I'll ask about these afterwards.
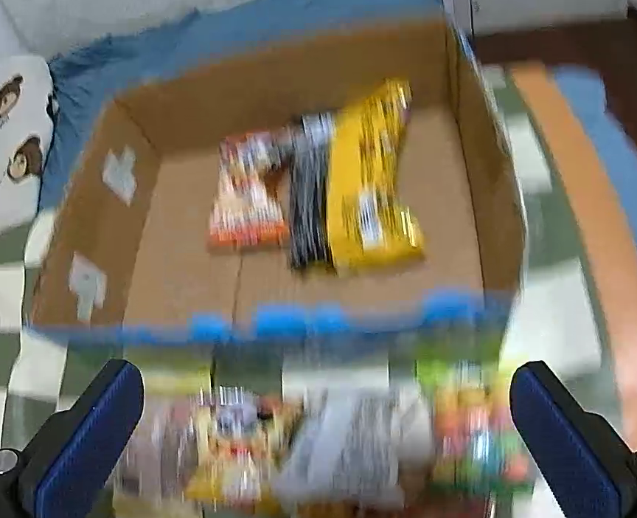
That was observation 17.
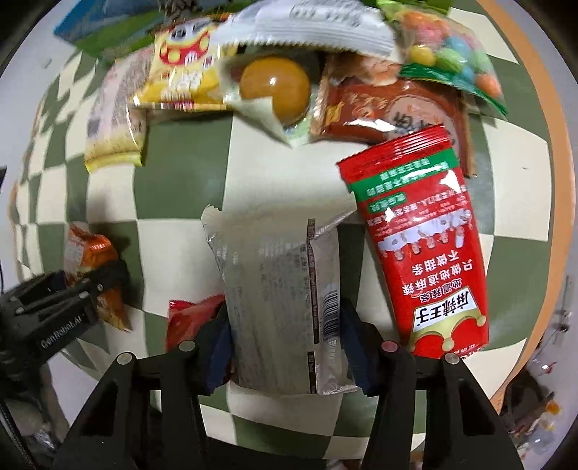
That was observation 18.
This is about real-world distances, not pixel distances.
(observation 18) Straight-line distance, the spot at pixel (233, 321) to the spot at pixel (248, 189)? roughly 8.2 cm
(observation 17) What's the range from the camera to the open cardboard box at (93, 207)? roughly 36.5 cm
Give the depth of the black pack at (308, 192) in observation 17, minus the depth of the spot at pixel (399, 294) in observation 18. 24.5 cm
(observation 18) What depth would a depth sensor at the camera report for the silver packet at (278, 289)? roughly 9.0 cm
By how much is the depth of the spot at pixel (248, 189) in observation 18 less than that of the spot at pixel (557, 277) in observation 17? 15.4 cm
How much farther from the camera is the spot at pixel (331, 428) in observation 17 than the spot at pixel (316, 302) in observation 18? 18.2 cm
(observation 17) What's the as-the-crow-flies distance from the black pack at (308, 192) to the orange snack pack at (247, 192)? roughly 5.5 cm
